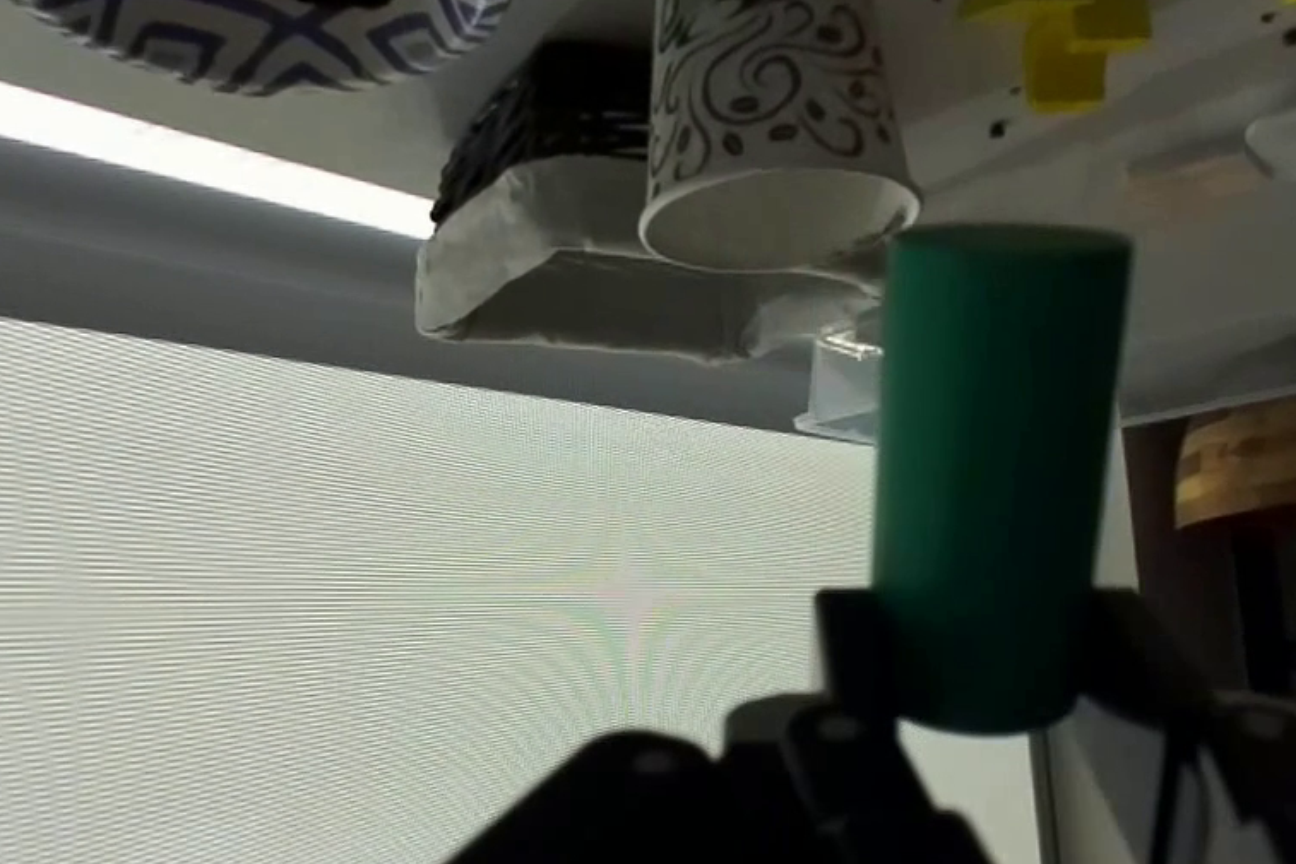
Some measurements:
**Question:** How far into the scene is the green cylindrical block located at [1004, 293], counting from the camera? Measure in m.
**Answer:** approximately 0.136 metres

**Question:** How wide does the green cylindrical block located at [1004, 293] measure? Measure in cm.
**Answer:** approximately 2.6 centimetres

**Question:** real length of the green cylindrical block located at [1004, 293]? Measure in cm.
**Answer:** approximately 5.9 centimetres

